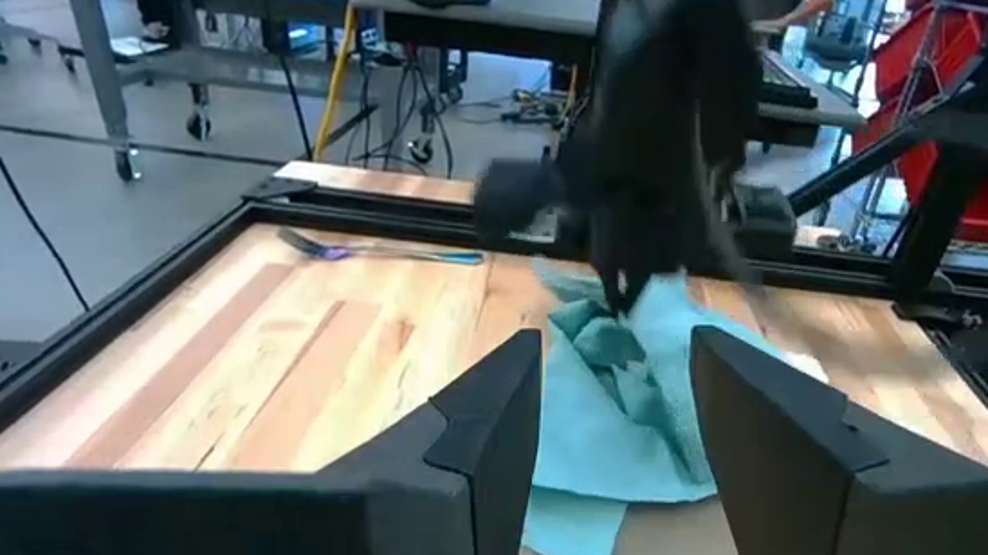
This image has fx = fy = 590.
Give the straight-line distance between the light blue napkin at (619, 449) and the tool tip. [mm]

304

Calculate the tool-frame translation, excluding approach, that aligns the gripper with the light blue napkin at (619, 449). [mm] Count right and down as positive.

25, 200

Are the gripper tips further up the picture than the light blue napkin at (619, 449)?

yes

